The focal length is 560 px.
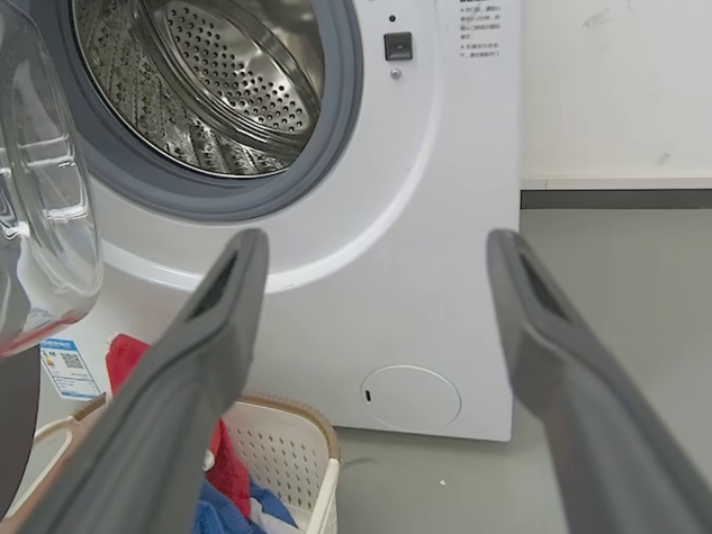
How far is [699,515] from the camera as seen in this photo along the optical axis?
63mm

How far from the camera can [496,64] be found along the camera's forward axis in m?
0.41

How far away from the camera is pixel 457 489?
65.7 centimetres

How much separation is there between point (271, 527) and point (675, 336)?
23.81 inches

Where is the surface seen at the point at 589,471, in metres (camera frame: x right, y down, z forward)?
(0.029, 0.026, 0.072)

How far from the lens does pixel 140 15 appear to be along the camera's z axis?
0.82m

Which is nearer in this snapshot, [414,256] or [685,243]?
[414,256]

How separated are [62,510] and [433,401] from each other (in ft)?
1.99

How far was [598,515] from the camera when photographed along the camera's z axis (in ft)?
0.23

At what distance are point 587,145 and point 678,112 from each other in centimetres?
16.1

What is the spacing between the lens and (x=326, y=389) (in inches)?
26.26

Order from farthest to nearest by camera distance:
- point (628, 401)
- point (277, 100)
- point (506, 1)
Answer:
point (277, 100)
point (506, 1)
point (628, 401)

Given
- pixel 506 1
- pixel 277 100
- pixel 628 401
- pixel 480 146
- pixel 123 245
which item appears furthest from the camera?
pixel 277 100

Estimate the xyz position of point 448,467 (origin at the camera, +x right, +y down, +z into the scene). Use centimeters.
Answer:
(10.9, 23.6, 68.2)

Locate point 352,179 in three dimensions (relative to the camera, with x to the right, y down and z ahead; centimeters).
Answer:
(-0.4, -8.2, 51.6)

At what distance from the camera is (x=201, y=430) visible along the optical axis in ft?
0.27

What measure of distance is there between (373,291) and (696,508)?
502 mm

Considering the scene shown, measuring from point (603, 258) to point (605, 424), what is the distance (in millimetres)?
980

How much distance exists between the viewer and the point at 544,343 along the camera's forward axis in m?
0.08

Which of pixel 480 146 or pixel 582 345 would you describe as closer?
pixel 582 345

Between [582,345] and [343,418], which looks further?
[343,418]

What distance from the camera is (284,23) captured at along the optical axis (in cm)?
81.0

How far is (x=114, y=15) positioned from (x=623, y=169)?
0.90 meters
